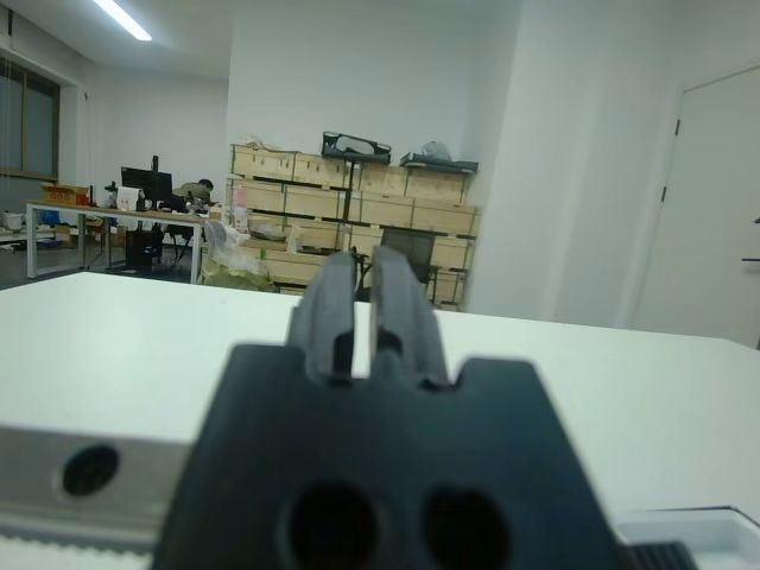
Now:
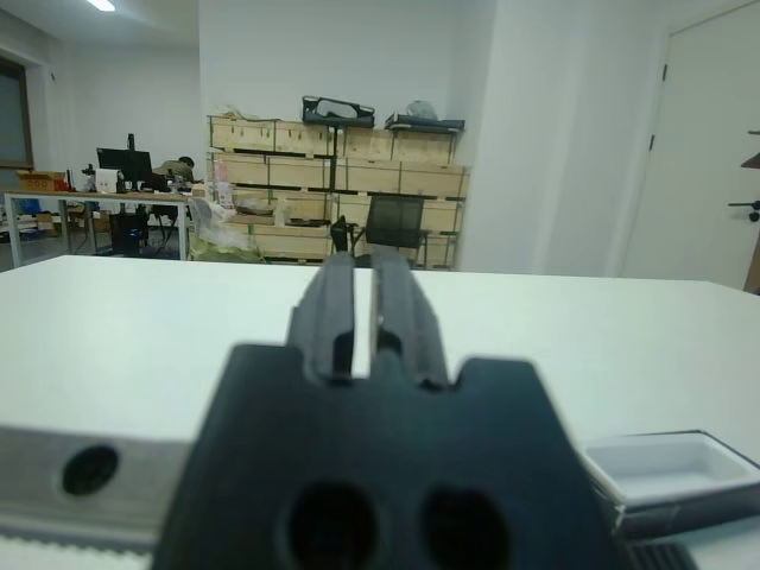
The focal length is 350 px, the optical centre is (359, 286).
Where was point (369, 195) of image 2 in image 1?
[382, 228]
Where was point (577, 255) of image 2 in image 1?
[587, 301]
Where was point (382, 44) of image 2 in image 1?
[403, 88]
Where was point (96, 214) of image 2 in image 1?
[113, 229]
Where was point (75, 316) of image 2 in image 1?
[88, 337]
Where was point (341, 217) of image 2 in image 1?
[352, 248]
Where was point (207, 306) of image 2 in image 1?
[219, 335]
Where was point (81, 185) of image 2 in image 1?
[102, 201]
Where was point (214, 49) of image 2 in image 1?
[243, 83]
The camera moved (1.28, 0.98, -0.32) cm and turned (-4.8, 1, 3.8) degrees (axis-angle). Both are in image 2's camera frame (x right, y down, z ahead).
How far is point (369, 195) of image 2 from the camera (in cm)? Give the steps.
Same point in image 1: (382, 228)
Lens distortion: small
Corrected for the turn = (382, 228) rotated by (4.8, -1, -3.8) degrees = (371, 196)
Disparity in x = 371 − 369 = 2 px, too small to triangulate
Estimated depth ≈ 254.8 cm
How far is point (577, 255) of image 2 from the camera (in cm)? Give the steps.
Same point in image 1: (587, 301)
Lens distortion: small
Corrected for the turn = (587, 301) rotated by (4.8, -1, -3.8) degrees = (578, 257)
Disparity in y = 257 − 255 = 2 px, too small to triangulate
Estimated depth ≈ 271.9 cm
